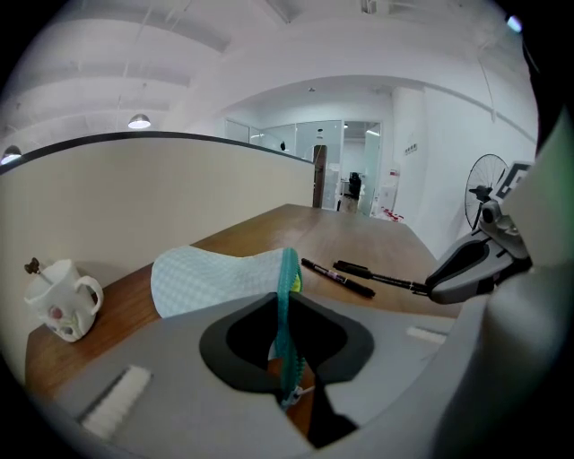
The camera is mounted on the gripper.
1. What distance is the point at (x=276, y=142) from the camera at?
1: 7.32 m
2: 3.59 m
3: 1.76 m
2
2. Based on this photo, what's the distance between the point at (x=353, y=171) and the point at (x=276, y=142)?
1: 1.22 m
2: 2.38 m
2
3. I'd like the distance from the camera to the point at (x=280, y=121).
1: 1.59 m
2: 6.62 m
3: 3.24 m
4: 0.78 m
3
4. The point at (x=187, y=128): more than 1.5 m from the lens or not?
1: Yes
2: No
1
